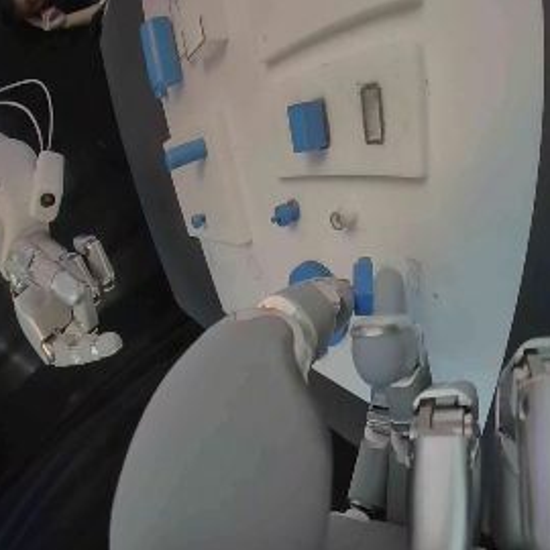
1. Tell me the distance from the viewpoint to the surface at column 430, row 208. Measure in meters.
0.127 m from the camera.
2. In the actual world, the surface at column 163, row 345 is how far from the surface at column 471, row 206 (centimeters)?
It's about 122.7 cm.
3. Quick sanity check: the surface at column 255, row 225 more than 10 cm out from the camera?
yes
